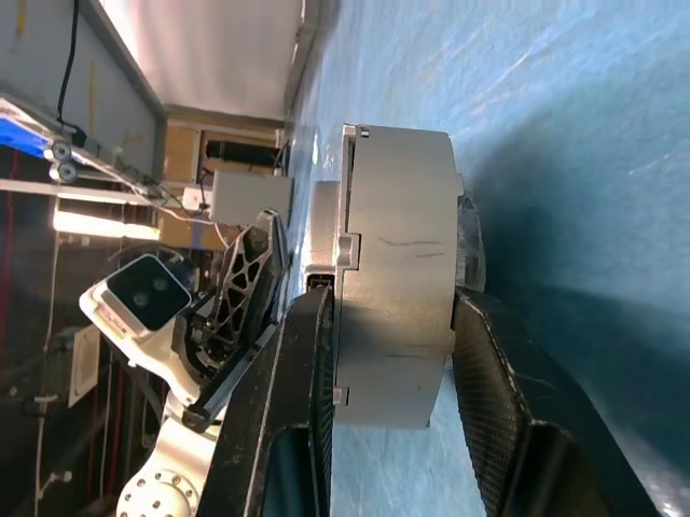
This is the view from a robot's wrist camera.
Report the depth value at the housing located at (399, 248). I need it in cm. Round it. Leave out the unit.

9

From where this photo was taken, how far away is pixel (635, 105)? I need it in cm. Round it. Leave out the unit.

9

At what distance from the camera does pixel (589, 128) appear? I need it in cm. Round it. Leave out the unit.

11

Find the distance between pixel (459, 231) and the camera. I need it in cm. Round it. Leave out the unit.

10

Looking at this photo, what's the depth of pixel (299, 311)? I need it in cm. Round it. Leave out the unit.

8

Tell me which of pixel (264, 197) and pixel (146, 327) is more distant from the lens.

pixel (264, 197)

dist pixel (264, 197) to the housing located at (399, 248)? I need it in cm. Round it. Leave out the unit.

79

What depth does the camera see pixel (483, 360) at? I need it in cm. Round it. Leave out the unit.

7

